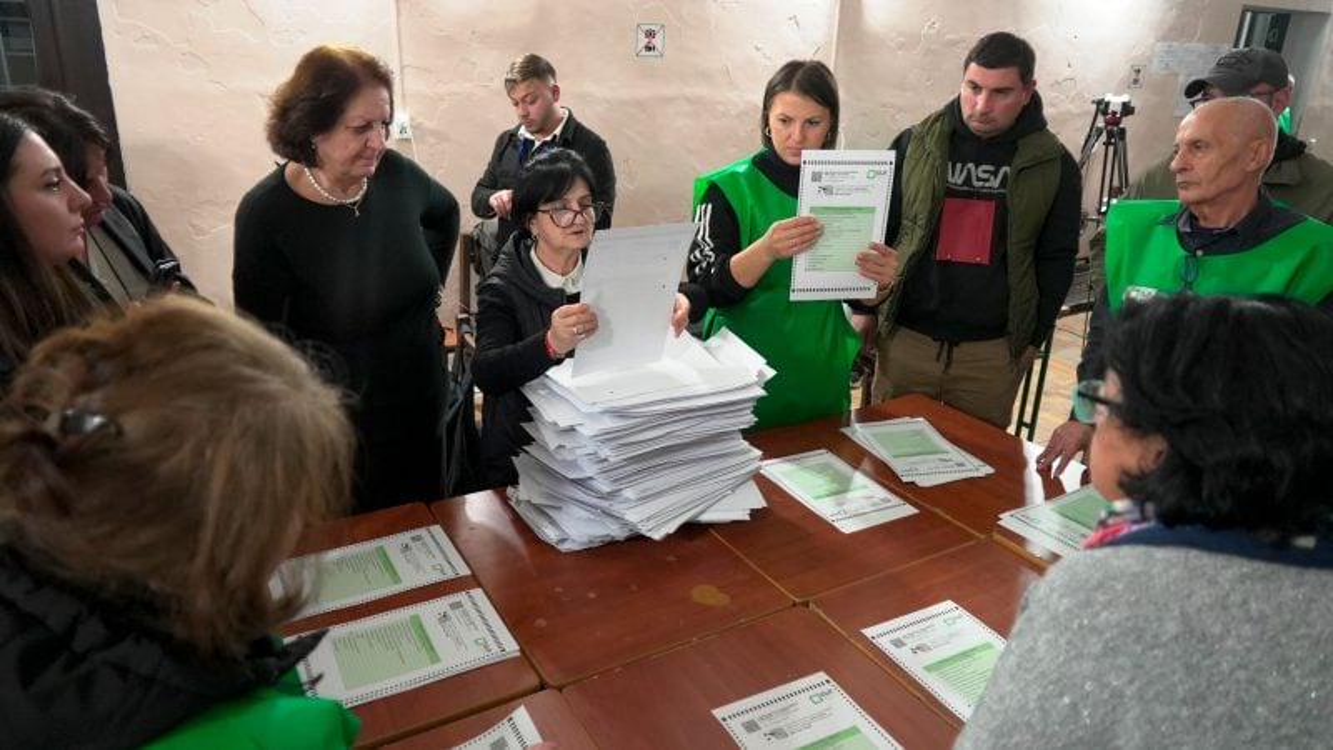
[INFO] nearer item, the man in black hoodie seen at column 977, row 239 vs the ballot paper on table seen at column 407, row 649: The ballot paper on table
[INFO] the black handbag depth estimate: 1.94 m
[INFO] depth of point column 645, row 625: 1.33 m
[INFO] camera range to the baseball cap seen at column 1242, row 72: 2.70 m
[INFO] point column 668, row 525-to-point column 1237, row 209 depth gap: 0.32 m
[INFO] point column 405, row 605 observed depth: 1.35 m
